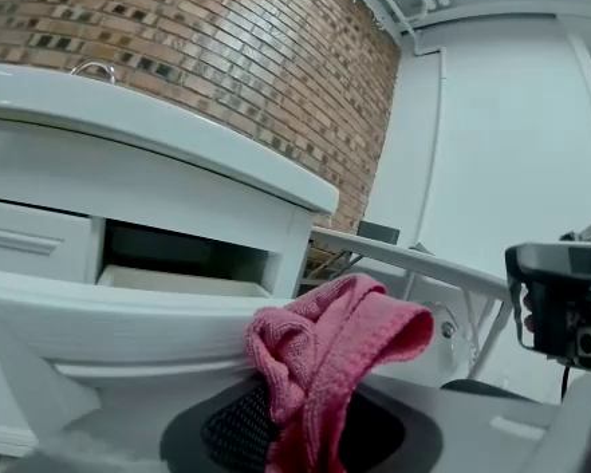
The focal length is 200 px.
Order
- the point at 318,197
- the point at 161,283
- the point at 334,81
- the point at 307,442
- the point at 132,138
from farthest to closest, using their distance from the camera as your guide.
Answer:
the point at 334,81 > the point at 318,197 > the point at 161,283 > the point at 132,138 > the point at 307,442

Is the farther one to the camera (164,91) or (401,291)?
(401,291)

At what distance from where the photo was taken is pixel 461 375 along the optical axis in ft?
1.37

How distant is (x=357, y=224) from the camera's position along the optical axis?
49.52 inches

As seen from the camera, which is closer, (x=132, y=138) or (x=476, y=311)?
(x=132, y=138)

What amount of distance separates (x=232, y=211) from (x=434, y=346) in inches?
24.43

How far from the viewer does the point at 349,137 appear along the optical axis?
1.07 metres

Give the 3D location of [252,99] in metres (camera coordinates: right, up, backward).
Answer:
(-0.162, 0.539, -0.719)

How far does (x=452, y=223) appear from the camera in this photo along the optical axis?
879mm

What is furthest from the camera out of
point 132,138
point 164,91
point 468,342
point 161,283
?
point 164,91

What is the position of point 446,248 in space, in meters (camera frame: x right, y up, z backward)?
(0.750, -0.042, -0.874)

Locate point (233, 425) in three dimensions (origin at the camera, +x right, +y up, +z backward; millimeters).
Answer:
(-22, -67, -52)

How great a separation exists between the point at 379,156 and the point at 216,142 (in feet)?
4.28

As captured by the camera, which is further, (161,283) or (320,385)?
(161,283)

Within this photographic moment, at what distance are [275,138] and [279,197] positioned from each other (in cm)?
59.4

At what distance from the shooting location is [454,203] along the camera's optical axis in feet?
2.90

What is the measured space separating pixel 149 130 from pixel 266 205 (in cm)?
19.0

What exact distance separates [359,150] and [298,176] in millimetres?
1006

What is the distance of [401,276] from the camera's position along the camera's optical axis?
3.339 feet

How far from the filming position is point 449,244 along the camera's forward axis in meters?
0.87

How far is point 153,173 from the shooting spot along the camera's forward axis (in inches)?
8.48

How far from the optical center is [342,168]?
108.0 centimetres

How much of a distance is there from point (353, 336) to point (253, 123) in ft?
2.78
